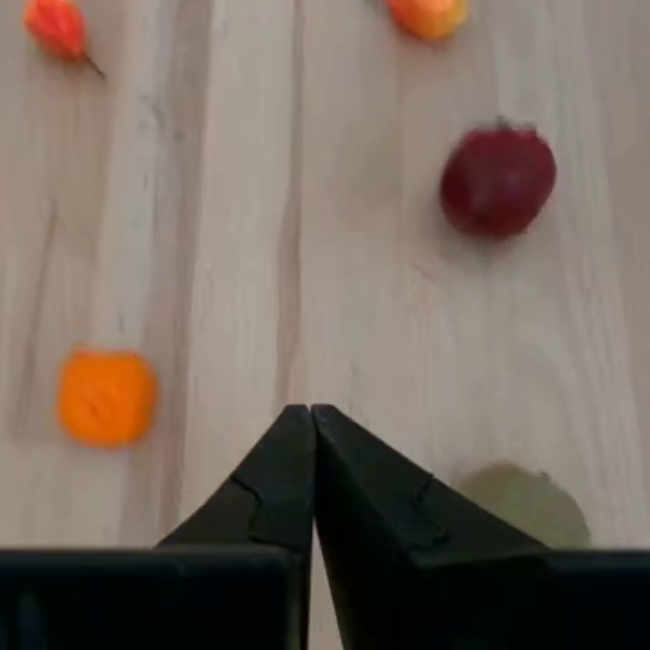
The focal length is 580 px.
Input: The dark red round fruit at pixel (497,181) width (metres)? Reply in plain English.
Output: In reality, the dark red round fruit at pixel (497,181) is 0.042 metres wide.
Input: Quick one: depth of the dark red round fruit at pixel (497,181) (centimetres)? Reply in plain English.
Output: The camera is separated from the dark red round fruit at pixel (497,181) by 22.8 centimetres.
